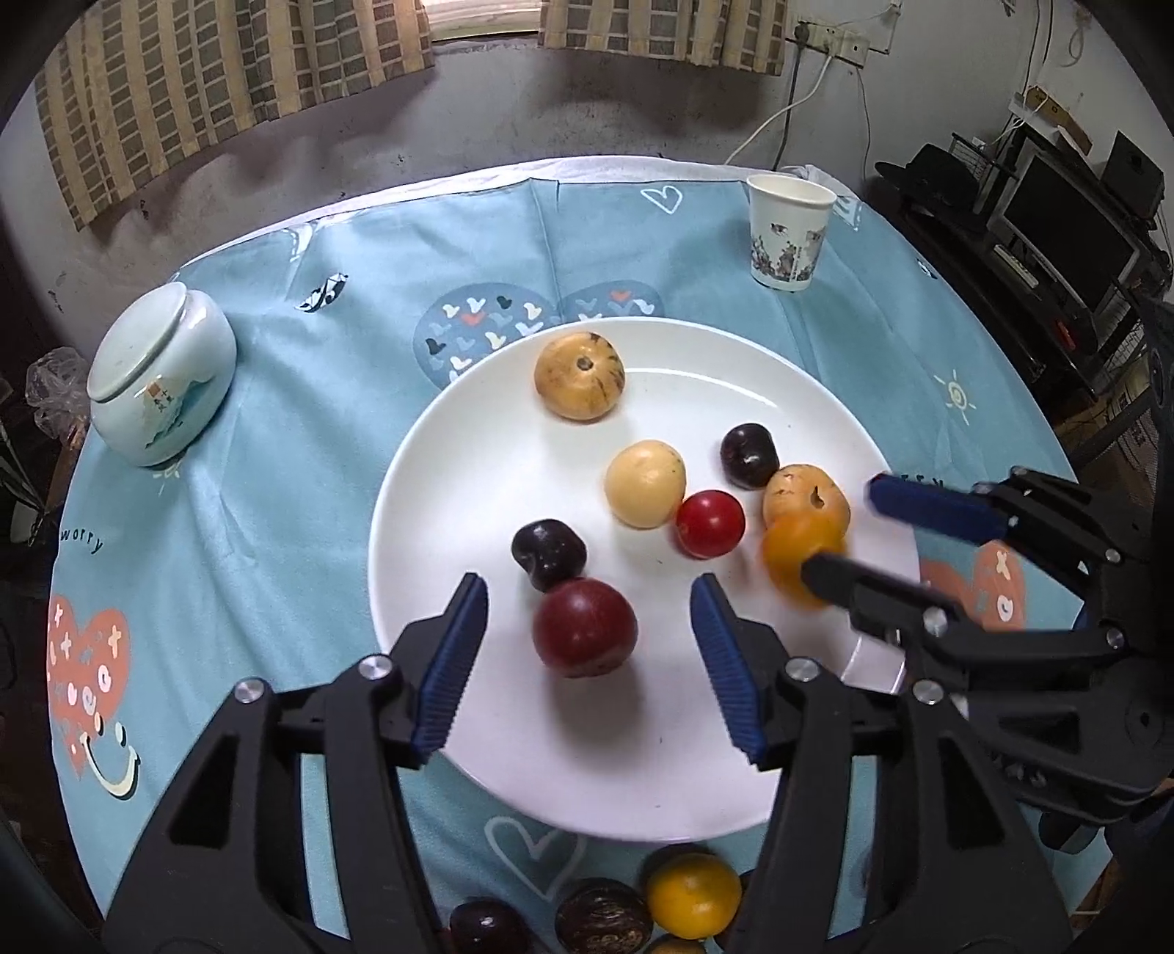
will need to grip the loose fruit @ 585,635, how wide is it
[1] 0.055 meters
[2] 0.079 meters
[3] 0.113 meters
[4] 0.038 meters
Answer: 4
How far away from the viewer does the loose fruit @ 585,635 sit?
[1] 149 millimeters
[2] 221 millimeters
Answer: 1
